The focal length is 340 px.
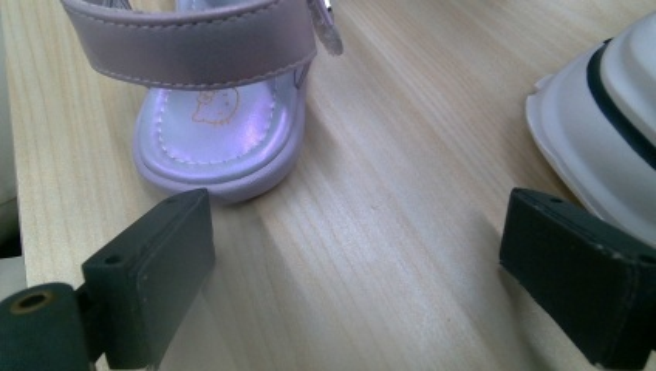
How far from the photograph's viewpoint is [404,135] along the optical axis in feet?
0.396

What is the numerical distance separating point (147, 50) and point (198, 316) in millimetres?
68

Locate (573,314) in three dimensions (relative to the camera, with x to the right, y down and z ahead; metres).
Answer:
(0.049, 0.026, 0.066)

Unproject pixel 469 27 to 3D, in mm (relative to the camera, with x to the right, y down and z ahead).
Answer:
(63, -70, 148)

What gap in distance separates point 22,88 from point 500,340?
19.0cm

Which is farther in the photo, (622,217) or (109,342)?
(622,217)

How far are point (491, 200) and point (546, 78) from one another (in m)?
0.054

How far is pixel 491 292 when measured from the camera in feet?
0.309

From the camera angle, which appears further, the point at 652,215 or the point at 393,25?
the point at 393,25

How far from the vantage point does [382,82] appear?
0.437 ft

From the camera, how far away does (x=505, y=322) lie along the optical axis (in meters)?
0.091

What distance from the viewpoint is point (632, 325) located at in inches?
2.19

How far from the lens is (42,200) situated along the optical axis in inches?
4.29

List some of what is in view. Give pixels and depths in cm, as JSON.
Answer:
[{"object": "white sneaker sole", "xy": [594, 122], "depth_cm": 8.9}]

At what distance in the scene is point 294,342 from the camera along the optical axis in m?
0.089

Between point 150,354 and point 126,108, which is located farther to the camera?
point 126,108

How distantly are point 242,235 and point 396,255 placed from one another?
47 mm

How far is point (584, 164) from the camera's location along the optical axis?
3.65 inches
